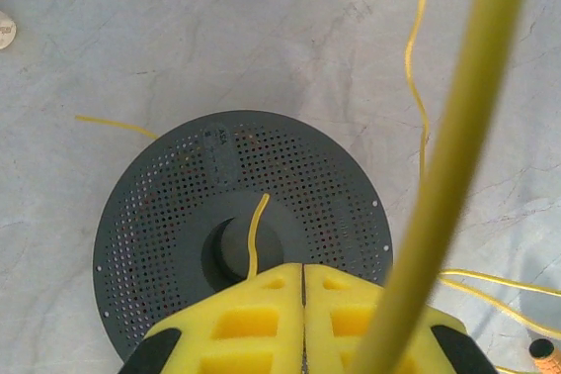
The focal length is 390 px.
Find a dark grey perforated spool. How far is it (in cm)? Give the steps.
Pixel: (203, 175)
Edges: (94, 258), (366, 177)
Size in the image = sqrt((366 - 94)^2 + (258 - 177)^2) = 284 px
Actual size ≈ 18.9 cm
Distance = focal length * actual size / size in the image = 390 * 18.9 / 284 = 26.0 cm
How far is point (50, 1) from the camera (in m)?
0.348
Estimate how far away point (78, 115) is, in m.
0.336
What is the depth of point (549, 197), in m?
0.323
